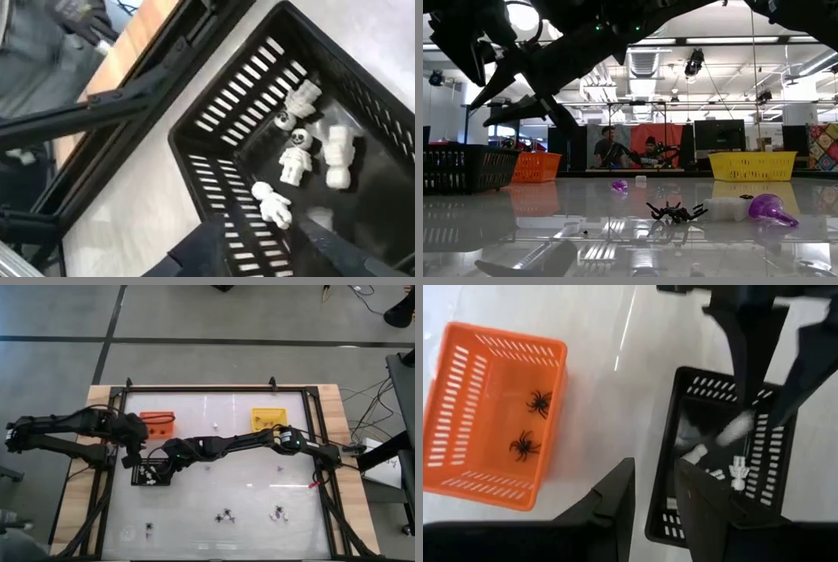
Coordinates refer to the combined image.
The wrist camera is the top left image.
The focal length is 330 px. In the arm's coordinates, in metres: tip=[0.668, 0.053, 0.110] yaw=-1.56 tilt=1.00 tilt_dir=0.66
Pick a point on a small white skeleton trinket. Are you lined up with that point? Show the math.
Small white skeleton trinket: pixel (272, 203)
Where the gripper would land, going straight down: (370, 258)
Gap right in the image ≈ -0.049 m
Gap up in the image ≈ 0.037 m
Image right, in the arm's axes = (cos(yaw), sin(yaw)) = (cos(-1.56), sin(-1.56)) = (0.011, -1.000)
Image up, in the arm's axes = (-sin(yaw), cos(yaw)) = (1.000, 0.011)
Move = gap right × image right + gap up × image up = -0.049 × (0.011, -1.000) + 0.037 × (1.000, 0.011) = (0.036, 0.049) m
Target = tip + move = (0.668, 0.053) + (0.036, 0.049) = (0.704, 0.102) m
Length of the move = √(0.036² + 0.049²) = 0.061 m
Lined up (within 0.02 m)? 0.061 ≥ 0.02, so no
